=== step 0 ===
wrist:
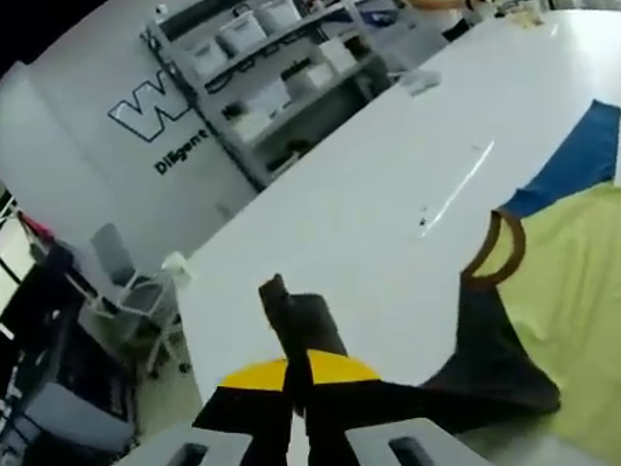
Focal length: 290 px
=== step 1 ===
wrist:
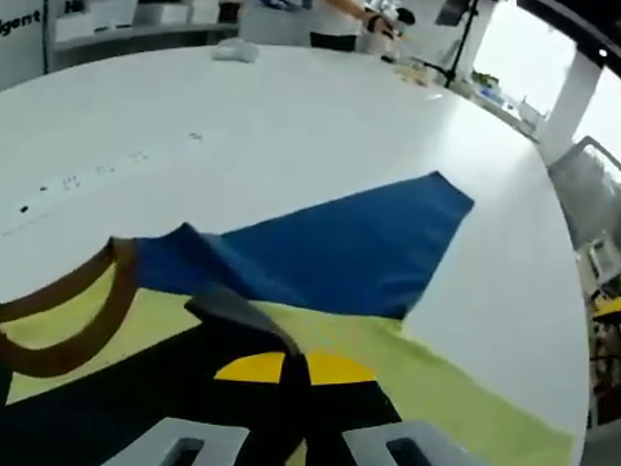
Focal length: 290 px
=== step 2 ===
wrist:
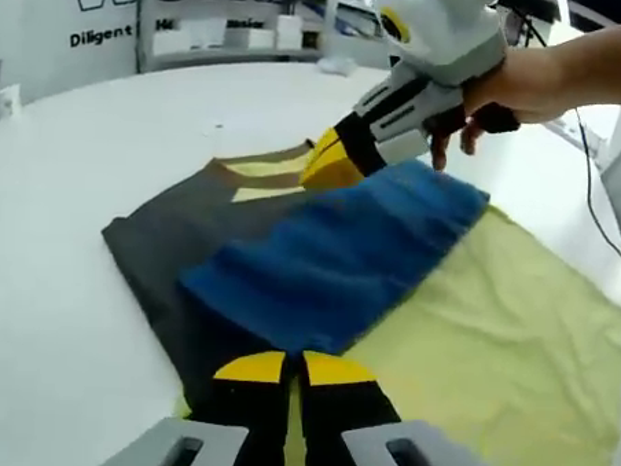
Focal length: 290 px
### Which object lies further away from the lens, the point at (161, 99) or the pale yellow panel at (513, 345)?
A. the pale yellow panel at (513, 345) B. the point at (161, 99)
B.

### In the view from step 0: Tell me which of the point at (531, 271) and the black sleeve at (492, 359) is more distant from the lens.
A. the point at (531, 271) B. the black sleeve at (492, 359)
A.

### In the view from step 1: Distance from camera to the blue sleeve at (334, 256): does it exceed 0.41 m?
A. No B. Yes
A.

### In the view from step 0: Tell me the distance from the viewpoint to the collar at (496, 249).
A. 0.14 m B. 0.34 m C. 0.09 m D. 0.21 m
B.

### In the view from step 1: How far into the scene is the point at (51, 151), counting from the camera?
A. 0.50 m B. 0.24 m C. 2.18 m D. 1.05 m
B.

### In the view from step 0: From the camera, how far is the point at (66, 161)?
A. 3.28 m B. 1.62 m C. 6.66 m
B.

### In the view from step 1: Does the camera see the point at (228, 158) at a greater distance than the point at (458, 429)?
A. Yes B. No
A.

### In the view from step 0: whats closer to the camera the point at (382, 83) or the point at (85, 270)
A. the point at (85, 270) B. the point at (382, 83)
A.

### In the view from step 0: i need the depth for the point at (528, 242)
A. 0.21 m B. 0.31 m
B.

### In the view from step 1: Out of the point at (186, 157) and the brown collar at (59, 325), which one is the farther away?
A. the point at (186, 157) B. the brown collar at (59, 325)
A.

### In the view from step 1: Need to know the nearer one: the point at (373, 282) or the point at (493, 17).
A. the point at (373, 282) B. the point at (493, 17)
A.

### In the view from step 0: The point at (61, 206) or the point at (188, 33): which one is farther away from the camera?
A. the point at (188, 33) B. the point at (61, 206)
A.

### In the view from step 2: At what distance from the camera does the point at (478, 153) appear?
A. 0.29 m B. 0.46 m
B.

